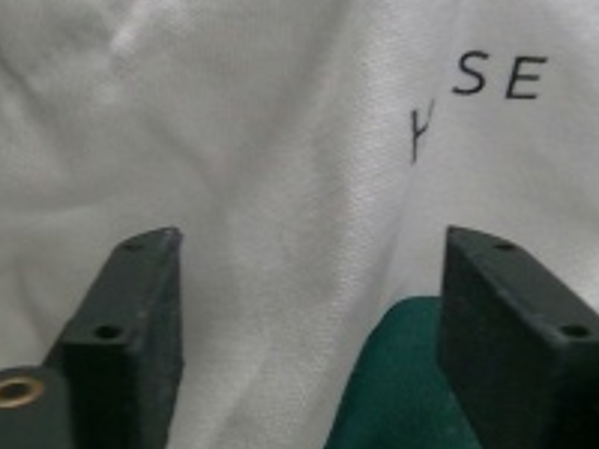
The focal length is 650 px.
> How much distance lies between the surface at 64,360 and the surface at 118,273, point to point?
1.9 cm
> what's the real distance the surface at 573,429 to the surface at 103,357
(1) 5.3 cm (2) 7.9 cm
1
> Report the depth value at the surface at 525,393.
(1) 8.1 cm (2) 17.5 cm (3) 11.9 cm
1
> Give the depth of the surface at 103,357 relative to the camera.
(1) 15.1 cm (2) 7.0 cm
2
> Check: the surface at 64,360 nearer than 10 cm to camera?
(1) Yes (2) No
1
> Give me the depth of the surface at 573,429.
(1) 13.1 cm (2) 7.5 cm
2
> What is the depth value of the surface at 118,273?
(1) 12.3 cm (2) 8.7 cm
2
